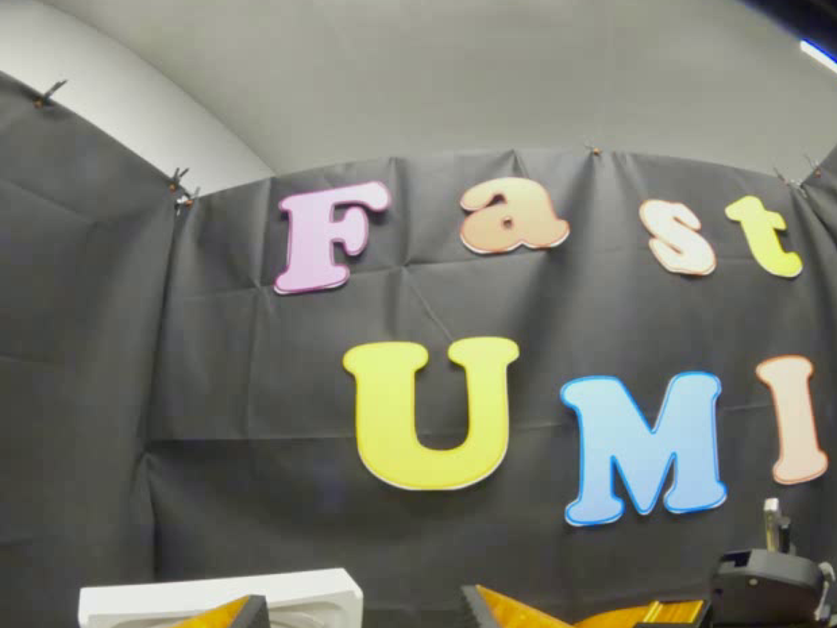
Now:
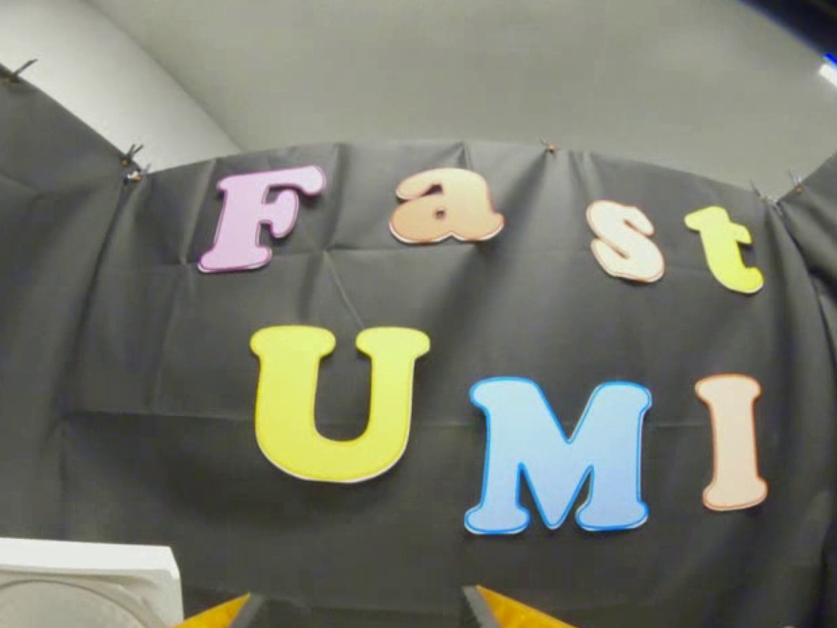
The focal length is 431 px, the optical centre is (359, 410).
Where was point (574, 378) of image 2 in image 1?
[651, 372]
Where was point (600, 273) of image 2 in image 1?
[660, 270]
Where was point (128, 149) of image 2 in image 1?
[174, 172]
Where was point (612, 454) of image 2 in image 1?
[691, 440]
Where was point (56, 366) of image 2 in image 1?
[135, 395]
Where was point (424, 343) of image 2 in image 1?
[513, 350]
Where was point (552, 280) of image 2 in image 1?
[619, 280]
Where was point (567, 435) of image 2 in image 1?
[651, 426]
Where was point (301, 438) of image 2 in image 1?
[405, 450]
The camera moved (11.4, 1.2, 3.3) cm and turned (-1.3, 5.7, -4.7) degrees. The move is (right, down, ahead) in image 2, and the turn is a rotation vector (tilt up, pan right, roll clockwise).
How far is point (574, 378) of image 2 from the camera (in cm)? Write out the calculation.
In image 1: (651, 372)
Lens distortion: too large to triangulate
Depth by eye: about 75.2 cm
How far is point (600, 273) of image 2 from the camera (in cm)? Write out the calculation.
In image 1: (660, 270)
Lens distortion: too large to triangulate
Depth by eye: about 77.3 cm
